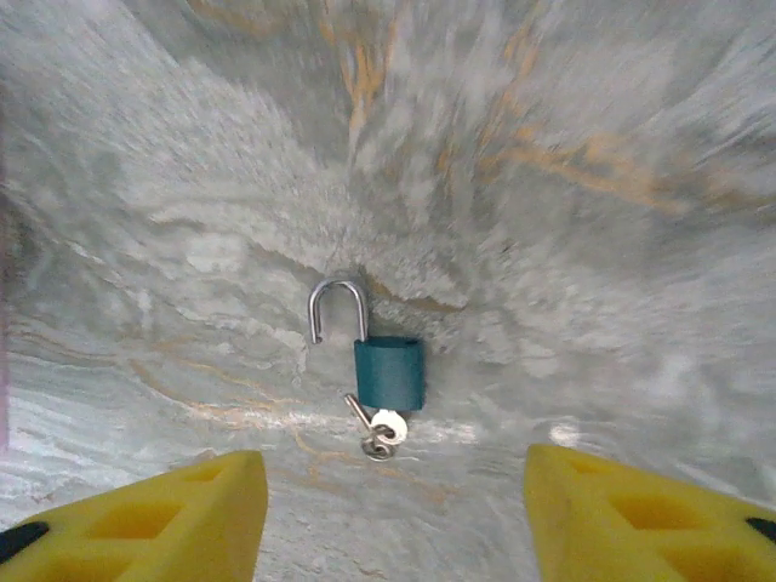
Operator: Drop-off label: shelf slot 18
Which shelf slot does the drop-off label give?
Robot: Slot 18
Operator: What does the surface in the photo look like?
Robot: Grey, veined, marble-like stone
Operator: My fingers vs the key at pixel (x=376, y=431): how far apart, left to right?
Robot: left 6 millimeters
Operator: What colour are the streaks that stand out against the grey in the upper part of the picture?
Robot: Orange-tan
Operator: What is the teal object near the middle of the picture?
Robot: It is a padlock with its shackle open.
